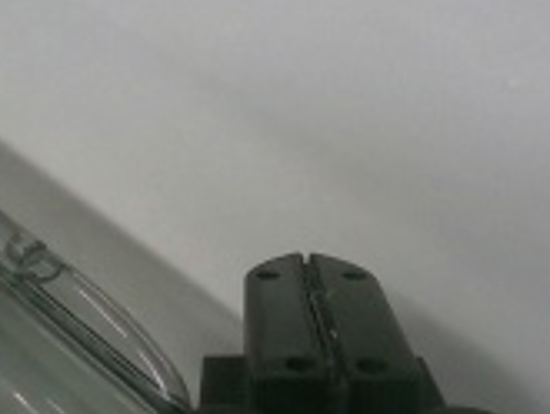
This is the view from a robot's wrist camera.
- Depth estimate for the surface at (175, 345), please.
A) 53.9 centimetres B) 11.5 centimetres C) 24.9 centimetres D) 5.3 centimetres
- B)
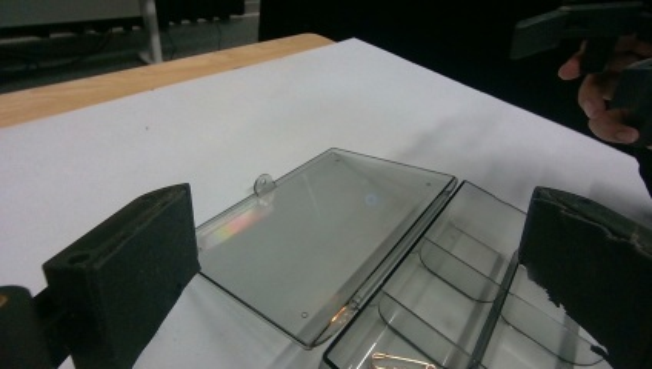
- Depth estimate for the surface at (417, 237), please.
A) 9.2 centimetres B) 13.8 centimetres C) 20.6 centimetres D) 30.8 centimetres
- C)
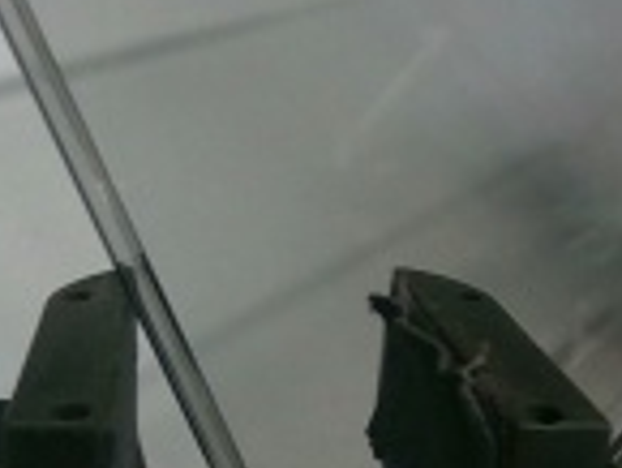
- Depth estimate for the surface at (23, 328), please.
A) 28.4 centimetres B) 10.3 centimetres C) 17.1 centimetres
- C)
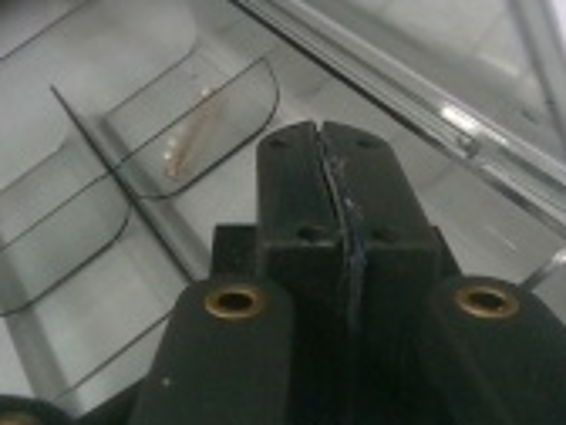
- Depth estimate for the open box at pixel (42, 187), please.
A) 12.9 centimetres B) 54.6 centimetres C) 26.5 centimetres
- C)
